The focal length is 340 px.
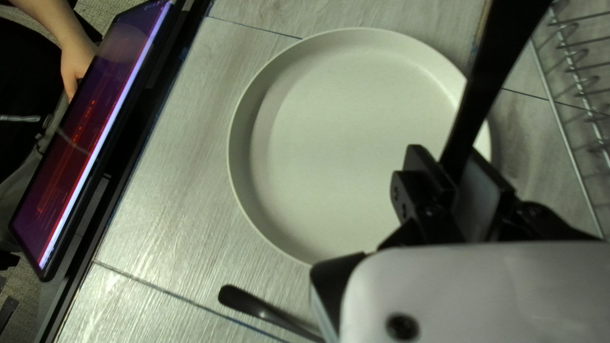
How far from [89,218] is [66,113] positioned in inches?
8.17

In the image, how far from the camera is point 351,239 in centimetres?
33.0

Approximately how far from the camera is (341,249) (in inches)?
12.96

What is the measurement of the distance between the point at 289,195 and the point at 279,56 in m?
0.148

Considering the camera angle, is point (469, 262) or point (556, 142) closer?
point (469, 262)

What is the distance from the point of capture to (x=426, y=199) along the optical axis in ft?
0.417

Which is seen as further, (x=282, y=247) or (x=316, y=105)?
(x=316, y=105)

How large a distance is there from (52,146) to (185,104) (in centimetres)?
23.1

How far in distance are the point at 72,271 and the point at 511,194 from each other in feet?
1.329

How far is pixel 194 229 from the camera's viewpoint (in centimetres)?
35.2

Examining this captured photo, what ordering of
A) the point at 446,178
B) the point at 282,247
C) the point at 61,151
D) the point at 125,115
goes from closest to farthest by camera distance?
1. the point at 446,178
2. the point at 282,247
3. the point at 125,115
4. the point at 61,151

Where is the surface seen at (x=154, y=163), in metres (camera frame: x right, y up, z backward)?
(-0.159, 0.007, -0.372)

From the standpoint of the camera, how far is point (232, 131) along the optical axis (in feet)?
1.139

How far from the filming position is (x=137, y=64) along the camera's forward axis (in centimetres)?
38.9

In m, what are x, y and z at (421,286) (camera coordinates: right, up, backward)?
(0.026, -0.025, -0.074)

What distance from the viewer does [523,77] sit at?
34.6 cm

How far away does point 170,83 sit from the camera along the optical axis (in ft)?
1.281

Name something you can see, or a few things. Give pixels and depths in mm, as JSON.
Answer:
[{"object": "long black utensil", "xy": [492, 70], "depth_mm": 109}, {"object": "monitor", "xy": [95, 133], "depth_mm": 390}]
